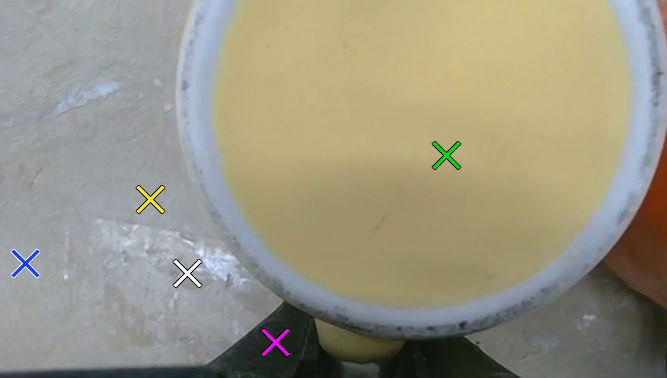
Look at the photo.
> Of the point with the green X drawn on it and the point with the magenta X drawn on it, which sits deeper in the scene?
The point with the magenta X drawn on it.
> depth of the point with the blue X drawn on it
19.1 cm.
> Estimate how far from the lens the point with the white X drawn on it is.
18.5 cm.
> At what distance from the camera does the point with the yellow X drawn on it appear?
18.3 cm.
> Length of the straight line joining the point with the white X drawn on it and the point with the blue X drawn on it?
5.7 cm.
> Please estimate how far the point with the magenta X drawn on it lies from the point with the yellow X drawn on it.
10.9 cm.
